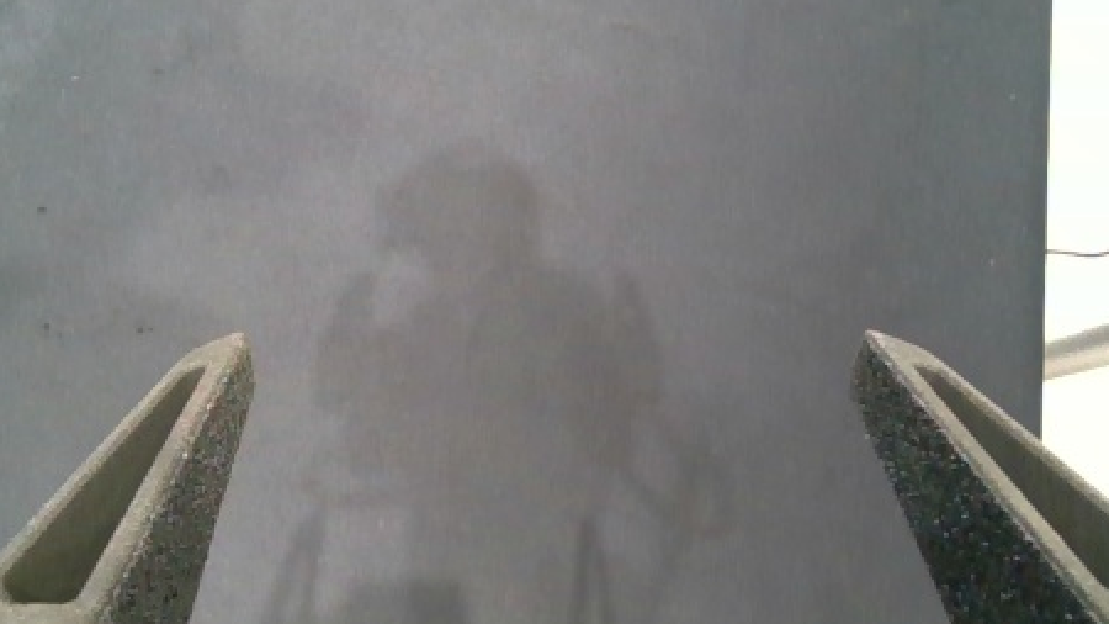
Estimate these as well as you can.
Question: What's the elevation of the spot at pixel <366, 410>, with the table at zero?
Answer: 0.0cm.

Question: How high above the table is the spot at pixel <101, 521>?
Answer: 20.2cm.

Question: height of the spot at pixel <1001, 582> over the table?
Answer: 21.4cm.

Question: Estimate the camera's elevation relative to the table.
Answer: 29.7cm.

